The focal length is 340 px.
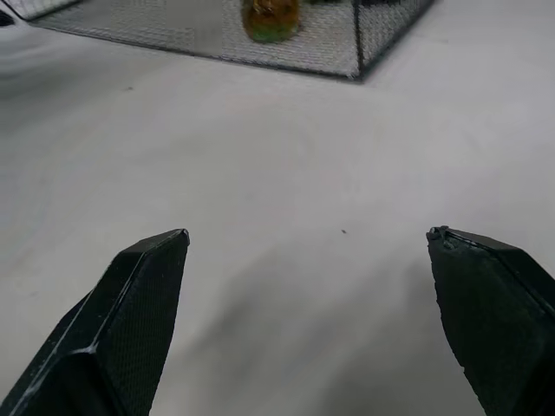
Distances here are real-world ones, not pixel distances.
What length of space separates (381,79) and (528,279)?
0.215 meters

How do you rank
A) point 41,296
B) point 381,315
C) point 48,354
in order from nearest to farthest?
point 48,354 < point 381,315 < point 41,296

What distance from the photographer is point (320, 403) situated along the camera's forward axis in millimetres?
108

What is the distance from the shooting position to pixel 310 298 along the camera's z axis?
136 millimetres

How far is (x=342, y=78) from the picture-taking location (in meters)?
0.255

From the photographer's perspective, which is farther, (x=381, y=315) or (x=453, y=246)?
(x=381, y=315)

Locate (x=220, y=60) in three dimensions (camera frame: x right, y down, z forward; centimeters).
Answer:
(-4.7, -13.5, 31.2)

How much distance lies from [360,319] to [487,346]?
0.187 ft

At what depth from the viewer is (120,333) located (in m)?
0.062

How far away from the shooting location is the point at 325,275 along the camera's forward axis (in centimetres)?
14.1

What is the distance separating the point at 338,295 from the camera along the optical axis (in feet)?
0.440

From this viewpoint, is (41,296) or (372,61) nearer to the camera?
(41,296)

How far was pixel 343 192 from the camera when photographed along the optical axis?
0.563 feet

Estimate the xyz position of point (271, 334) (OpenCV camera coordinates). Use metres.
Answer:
(0.000, 0.048, 0.127)

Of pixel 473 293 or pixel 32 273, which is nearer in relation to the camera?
pixel 473 293

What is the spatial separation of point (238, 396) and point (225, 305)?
0.114 ft

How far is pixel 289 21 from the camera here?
11.85 inches

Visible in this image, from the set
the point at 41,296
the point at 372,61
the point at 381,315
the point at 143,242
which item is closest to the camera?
the point at 143,242

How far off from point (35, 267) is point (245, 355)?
0.121 m

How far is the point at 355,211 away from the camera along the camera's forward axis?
162 millimetres

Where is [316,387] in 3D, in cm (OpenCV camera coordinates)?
(1.5, 6.0, 11.2)

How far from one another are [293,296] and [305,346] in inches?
0.80

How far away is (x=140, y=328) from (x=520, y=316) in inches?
2.88
